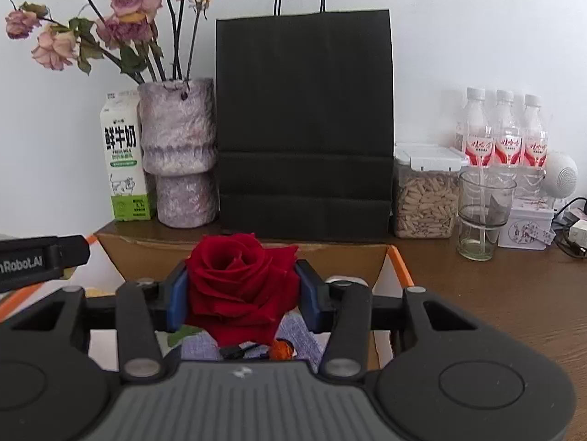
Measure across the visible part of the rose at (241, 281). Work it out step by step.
Real size ≈ 4.2 cm
Edge pixels: (241, 234), (242, 342)
Size in pixels = √((242 − 241)² + (342 − 234)²) = 108 px
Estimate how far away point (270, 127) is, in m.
0.478
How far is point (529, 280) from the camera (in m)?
0.308
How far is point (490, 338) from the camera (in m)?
0.055
